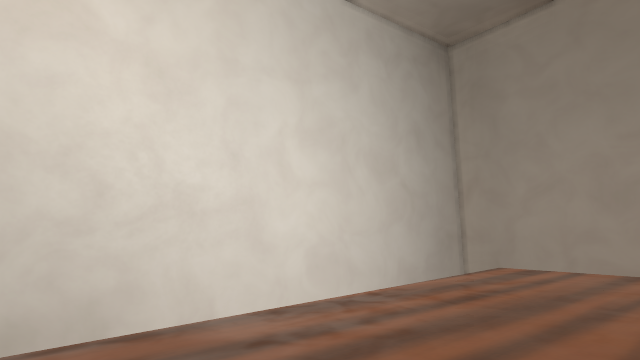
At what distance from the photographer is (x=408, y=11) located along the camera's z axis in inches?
126.69

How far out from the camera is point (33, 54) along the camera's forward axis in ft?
5.639

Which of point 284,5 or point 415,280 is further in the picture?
point 415,280

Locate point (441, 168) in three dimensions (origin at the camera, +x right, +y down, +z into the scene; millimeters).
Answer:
(1158, -110, 3588)

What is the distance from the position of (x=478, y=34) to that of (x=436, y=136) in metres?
1.074

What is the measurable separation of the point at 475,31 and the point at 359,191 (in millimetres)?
2036

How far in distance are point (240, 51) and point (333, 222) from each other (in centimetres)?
130.7

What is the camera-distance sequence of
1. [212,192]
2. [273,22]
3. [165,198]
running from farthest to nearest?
[273,22]
[212,192]
[165,198]

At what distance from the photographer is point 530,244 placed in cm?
316.0

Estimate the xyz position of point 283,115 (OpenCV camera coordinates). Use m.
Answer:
(-0.246, -0.434, 2.533)

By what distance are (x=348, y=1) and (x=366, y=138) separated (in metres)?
1.125

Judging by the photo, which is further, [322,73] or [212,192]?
[322,73]

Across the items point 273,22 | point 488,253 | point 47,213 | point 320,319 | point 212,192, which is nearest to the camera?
point 320,319

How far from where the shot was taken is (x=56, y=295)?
1669mm

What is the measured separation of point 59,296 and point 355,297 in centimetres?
190.6

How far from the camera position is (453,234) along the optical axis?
3585mm

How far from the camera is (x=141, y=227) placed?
191.4 centimetres

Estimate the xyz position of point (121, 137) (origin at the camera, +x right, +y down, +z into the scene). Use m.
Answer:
(-1.005, -0.215, 1.905)

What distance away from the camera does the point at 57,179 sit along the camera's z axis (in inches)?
67.73

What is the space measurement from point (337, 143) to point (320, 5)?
41.85 inches

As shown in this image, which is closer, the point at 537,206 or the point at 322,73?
the point at 322,73

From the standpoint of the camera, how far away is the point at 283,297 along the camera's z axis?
2.373 m

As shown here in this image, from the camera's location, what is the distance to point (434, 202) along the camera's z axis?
345.8 centimetres
